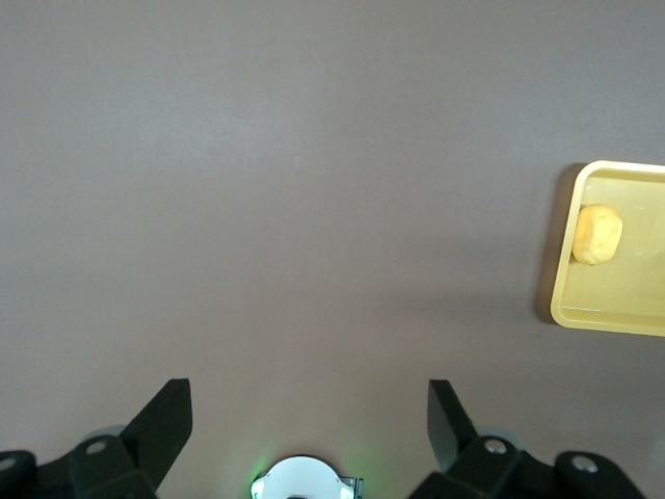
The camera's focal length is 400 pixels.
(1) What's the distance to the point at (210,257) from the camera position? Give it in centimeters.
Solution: Approximately 65.9 centimeters.
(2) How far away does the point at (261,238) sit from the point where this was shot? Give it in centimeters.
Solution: 64.9 centimeters or so.
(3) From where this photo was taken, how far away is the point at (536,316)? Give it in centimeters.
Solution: Approximately 64.8 centimeters.
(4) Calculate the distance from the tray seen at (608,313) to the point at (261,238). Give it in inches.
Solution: 22.5 inches
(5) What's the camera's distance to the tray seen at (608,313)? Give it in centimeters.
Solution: Looks like 64.3 centimeters.
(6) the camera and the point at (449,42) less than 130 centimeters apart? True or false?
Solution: True
